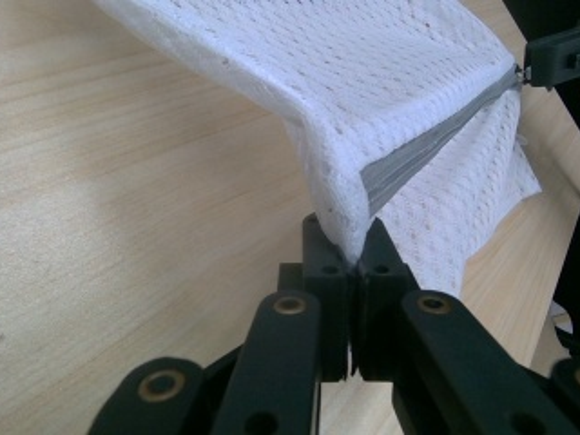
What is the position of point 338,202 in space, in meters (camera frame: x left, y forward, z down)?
(-0.011, 0.091, -0.004)

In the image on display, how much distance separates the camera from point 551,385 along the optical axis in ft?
0.179

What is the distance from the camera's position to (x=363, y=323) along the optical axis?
79 millimetres

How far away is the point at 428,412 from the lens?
0.064 m

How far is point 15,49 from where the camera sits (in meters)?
0.119

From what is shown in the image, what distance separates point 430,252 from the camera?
186 mm

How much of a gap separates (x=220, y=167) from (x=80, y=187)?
0.048 metres

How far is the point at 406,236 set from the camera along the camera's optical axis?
0.181 metres

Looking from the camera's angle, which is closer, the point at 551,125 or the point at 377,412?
the point at 377,412

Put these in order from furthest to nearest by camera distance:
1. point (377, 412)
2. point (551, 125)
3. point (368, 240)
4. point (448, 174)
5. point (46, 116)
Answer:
point (551, 125), point (448, 174), point (377, 412), point (46, 116), point (368, 240)

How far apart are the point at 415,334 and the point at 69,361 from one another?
0.088 meters

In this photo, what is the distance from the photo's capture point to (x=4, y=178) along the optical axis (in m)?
0.106

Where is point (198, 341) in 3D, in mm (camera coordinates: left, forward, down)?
(28, 123, 39)

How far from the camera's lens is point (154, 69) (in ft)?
0.473

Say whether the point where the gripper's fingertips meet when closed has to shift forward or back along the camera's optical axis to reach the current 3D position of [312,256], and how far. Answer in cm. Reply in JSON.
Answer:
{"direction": "back", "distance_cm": 2.6}

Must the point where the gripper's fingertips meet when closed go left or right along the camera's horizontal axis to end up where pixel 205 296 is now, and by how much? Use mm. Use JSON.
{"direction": "left", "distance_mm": 40}

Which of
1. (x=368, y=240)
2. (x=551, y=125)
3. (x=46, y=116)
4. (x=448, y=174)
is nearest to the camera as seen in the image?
(x=368, y=240)

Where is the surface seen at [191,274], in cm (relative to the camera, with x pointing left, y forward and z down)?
(3.2, 12.8, 1.8)

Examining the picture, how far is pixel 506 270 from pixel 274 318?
234 millimetres

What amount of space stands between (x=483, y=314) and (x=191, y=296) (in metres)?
0.172

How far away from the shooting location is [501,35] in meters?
0.403

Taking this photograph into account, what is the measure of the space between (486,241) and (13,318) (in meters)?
0.230

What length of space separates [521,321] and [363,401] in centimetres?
14.9

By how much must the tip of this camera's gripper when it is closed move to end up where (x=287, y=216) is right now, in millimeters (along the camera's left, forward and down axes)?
(14, 45, -8)

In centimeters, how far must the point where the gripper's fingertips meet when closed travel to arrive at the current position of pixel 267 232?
4.3

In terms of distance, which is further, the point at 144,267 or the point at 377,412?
the point at 377,412

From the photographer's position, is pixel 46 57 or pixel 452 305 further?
pixel 46 57
